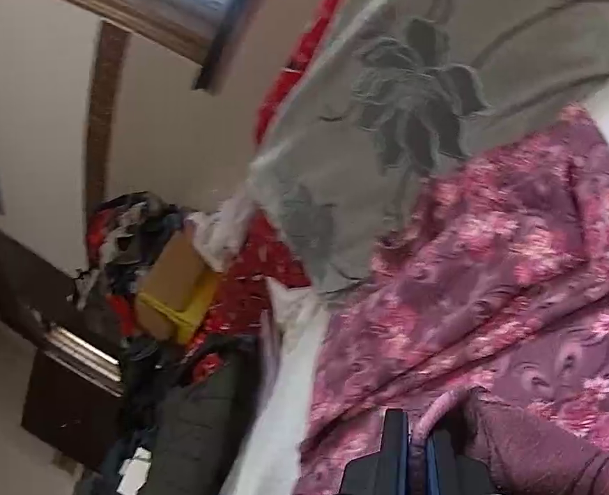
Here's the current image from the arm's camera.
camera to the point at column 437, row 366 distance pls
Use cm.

30.1 cm.

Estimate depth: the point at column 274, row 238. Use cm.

88.7 cm.

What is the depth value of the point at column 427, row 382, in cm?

31.3 cm.

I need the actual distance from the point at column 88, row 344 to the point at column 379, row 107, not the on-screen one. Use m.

3.190 m.

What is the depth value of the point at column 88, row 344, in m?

2.968 m.

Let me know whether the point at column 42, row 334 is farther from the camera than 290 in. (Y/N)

N.

